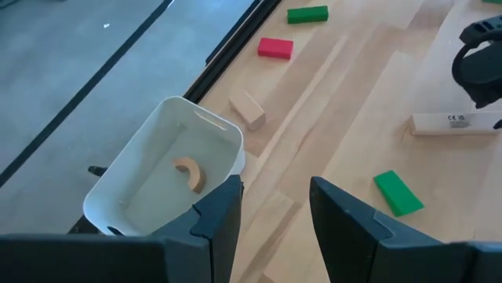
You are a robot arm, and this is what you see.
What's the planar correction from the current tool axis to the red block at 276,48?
Aligning the claw with the red block at 276,48 in the end effector's frame takes 3.0 cm right and 6.2 cm up.
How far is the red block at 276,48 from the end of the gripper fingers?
Right now, the red block at 276,48 is 39.9 cm from the gripper tips.
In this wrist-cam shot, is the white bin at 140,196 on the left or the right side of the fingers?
Compared with the jaws, the white bin is off to the left.
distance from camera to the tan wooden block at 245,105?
The tan wooden block at 245,105 lies at roughly 40.4 cm from the camera.
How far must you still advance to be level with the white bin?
The fingertips would draw level with the white bin after a forward move of 24.7 cm.
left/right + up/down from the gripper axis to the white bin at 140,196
The in-plane displacement from the gripper axis to the white bin at 140,196 amounts to 18.8 cm left and 15.5 cm down.
